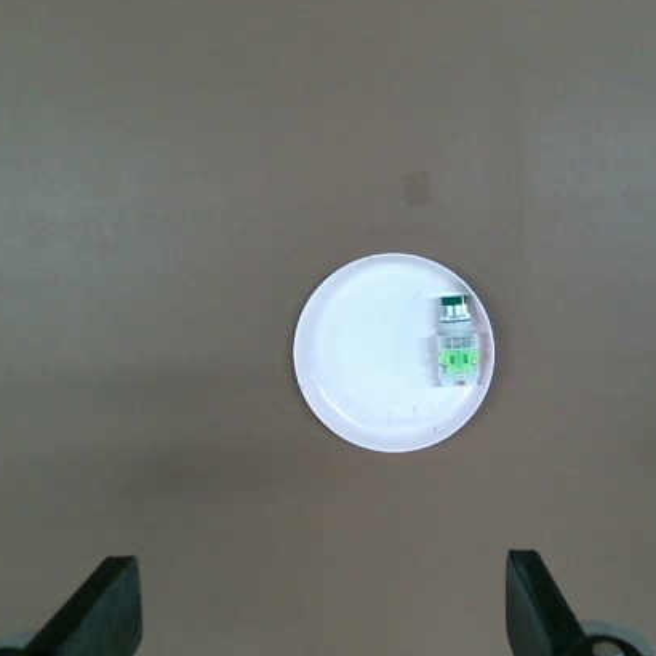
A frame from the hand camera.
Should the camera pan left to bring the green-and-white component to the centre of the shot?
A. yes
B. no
B
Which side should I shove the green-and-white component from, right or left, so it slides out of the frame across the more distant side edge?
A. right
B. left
A
